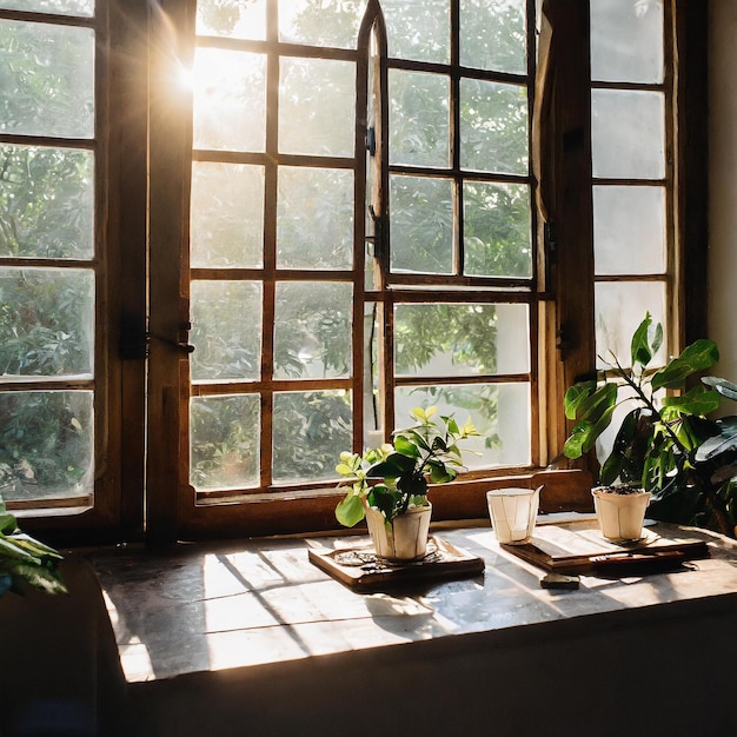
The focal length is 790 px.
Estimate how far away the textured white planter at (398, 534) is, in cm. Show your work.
Edge pixels: (365, 514), (431, 514)
Real size ≈ 15.1 cm
Size in the image = 431 - 365 = 66 px
Depth = focal length · real size / size in the image = 790 · 15.1 / 66 = 180.7 cm
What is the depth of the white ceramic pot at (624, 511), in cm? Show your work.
Edge pixels: (592, 497), (650, 497)
Real size ≈ 14.4 cm
Size in the image = 650 - 592 = 58 px
Depth = focal length · real size / size in the image = 790 · 14.4 / 58 = 196.1 cm
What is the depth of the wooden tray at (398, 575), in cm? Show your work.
Edge pixels: (312, 564), (483, 560)
Real size ≈ 38.4 cm
Size in the image = √((483 - 312)² + (564 - 560)²) = 171 px
Depth = focal length · real size / size in the image = 790 · 38.4 / 171 = 177.4 cm
